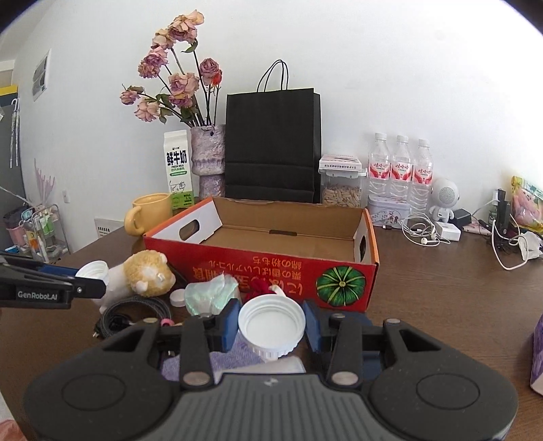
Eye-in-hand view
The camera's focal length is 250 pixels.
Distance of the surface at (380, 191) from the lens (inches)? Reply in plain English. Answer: Estimated at 24.1 in.
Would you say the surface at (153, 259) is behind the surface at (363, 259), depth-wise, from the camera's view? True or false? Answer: false
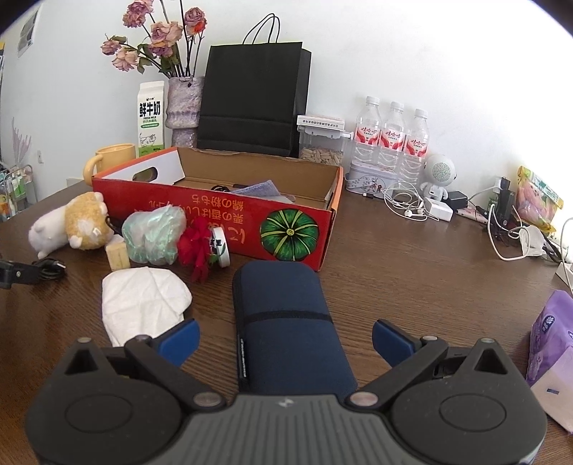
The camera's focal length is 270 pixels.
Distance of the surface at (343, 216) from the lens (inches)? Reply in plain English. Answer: Estimated at 16.7 in.
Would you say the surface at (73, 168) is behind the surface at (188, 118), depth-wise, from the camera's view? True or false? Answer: true
